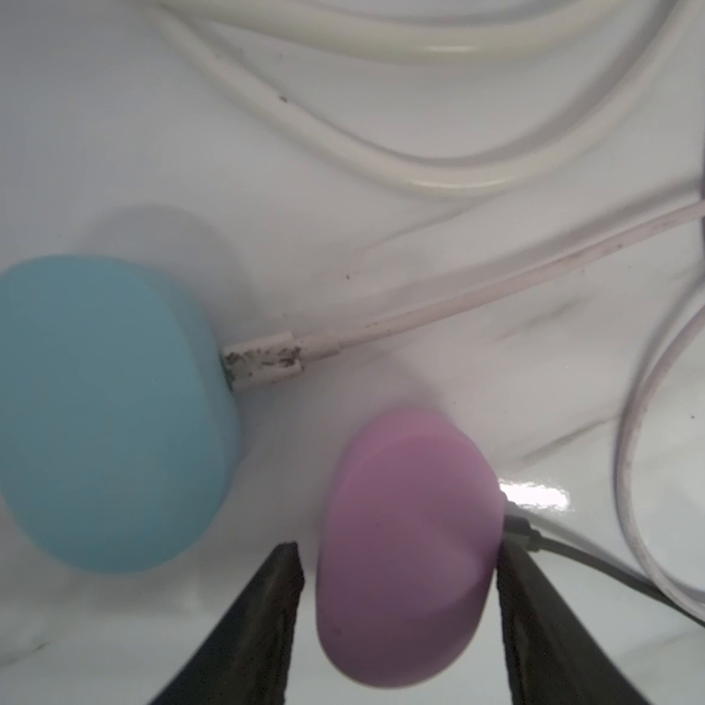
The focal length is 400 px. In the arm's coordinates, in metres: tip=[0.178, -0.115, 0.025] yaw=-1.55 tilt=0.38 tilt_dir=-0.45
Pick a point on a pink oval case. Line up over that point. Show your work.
Pink oval case: at (409, 550)
Going straight down, the gripper lands at: (401, 567)
Error right in the picture: about 0.000 m
Error up in the picture: about 0.010 m
Picture right, in the arm's axes = (cos(yaw), sin(yaw)) = (cos(-1.55), sin(-1.55)) = (0.021, -1.000)
Picture up, in the arm's axes = (-sin(yaw), cos(yaw)) = (1.000, 0.021)
Move = error right * picture right + error up * picture up = 0.000 * (0.021, -1.000) + 0.010 * (1.000, 0.021) = (0.010, 0.000) m
New position = tip + move = (0.178, -0.115) + (0.010, 0.000) = (0.188, -0.115) m
Length of the move = sqrt(0.010^2 + 0.000^2) = 0.010 m
Lined up before moving (within 0.02 m)? 0.010 < 0.02, so yes
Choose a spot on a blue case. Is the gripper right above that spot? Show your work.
Blue case: at (93, 415)
Going straight down, the gripper lands at: (401, 567)
Error right in the picture: about -0.057 m
Error up in the picture: about 0.041 m
Picture right, in the arm's axes = (cos(yaw), sin(yaw)) = (cos(-1.55), sin(-1.55)) = (0.021, -1.000)
Picture up, in the arm's axes = (-sin(yaw), cos(yaw)) = (1.000, 0.021)
Move = error right * picture right + error up * picture up = -0.057 * (0.021, -1.000) + 0.041 * (1.000, 0.021) = (0.040, 0.058) m
New position = tip + move = (0.178, -0.115) + (0.040, 0.058) = (0.218, -0.057) m
Length of the move = sqrt(0.040^2 + 0.058^2) = 0.070 m
Lined up (within 0.02 m)? 0.070 >= 0.02, so no
